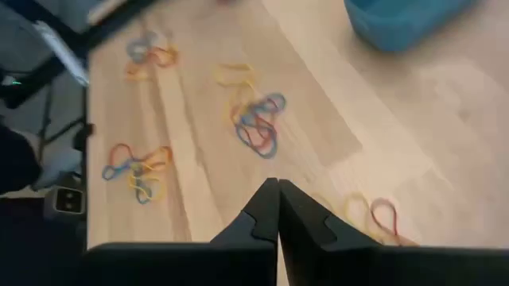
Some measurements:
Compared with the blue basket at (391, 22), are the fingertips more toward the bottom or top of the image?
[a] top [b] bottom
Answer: [b] bottom
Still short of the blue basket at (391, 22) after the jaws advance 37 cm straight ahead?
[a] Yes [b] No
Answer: [b] No
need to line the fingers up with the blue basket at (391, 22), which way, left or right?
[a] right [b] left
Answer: [a] right
